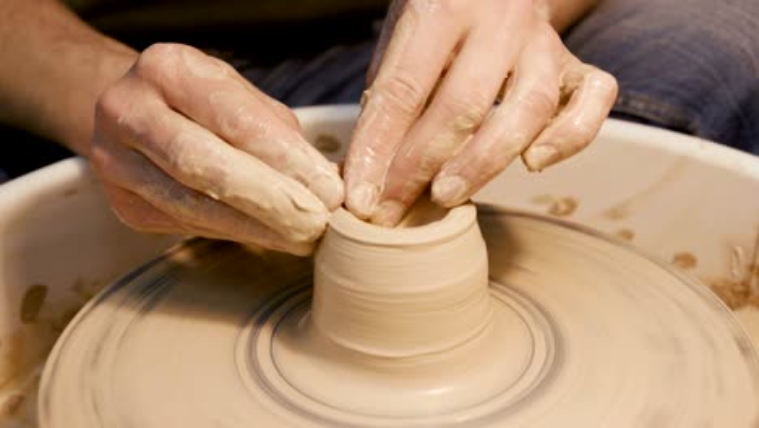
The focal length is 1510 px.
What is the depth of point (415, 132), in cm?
69.2
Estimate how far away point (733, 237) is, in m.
0.853
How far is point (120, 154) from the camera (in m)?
0.735
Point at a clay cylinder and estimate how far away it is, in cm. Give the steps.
Position in the image: (403, 284)
Opposite edges: (313, 295), (487, 273)
Apparent size = sqrt((487 - 313)^2 + (295 - 273)^2) = 175 px
Physical size ≈ 7.6 cm
Distance = focal length * physical size / apparent size = 1510 * 7.6 / 175 = 65.6 cm
